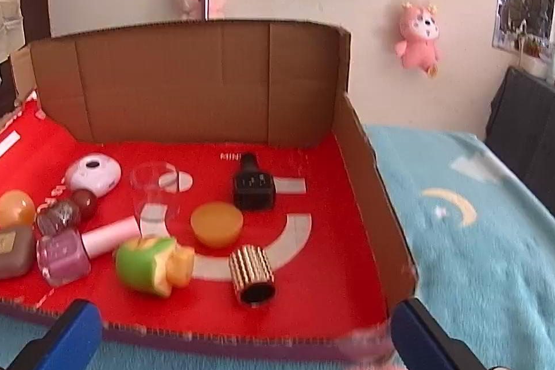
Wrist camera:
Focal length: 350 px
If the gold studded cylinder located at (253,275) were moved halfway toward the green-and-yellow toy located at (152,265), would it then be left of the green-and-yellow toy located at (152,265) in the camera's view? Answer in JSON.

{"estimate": "no"}

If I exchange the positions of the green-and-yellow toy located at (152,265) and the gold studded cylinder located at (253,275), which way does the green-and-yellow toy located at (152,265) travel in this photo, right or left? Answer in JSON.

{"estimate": "right"}

